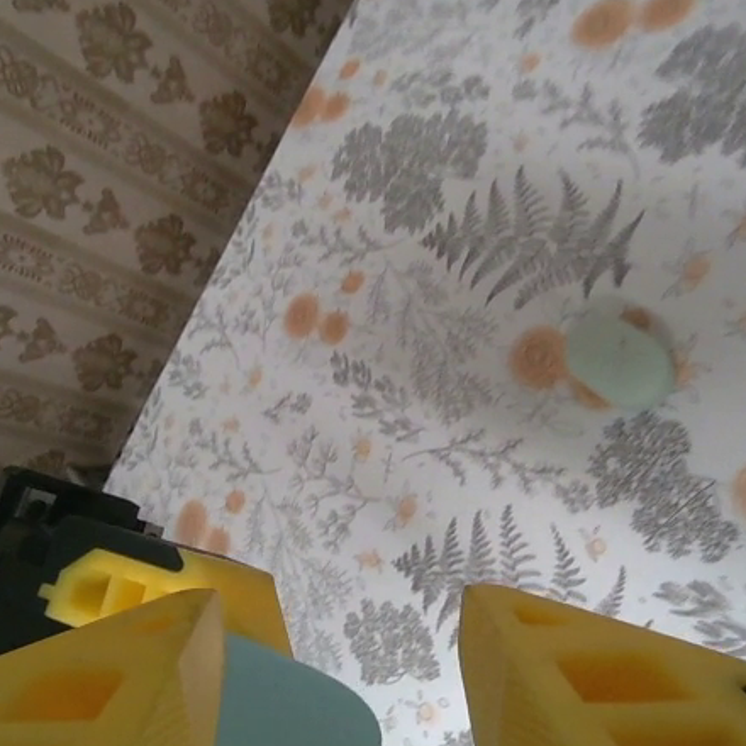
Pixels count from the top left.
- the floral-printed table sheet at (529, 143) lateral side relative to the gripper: Right
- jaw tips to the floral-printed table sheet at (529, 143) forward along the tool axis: 41.2 centimetres
